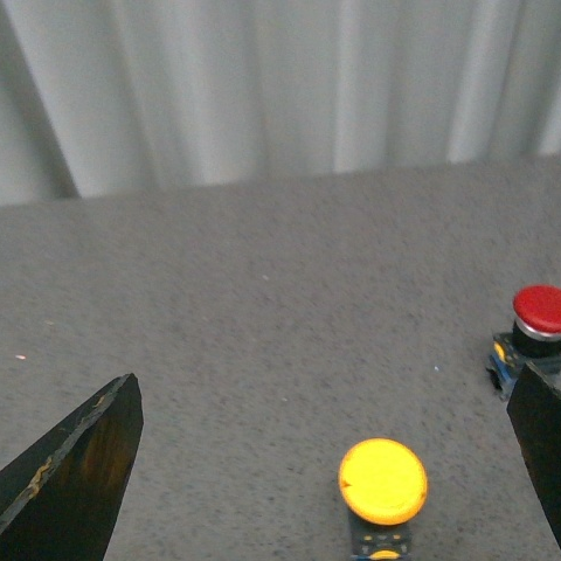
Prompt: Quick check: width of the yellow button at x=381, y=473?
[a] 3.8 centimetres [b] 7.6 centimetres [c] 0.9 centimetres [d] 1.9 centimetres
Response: a

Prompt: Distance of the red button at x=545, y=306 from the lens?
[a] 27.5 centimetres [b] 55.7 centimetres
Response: a

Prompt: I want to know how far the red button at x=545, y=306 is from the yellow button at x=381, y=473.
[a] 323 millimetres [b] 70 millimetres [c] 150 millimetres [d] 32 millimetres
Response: c

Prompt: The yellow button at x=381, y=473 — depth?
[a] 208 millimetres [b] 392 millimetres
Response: a

